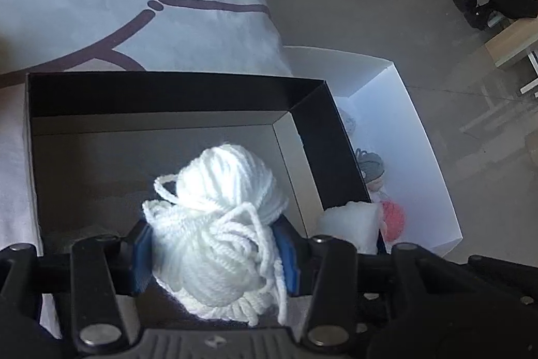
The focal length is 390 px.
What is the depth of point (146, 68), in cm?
28.8
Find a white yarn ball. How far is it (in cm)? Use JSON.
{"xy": [216, 260], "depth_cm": 12.0}
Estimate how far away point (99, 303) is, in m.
0.071
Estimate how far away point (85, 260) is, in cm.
8.8
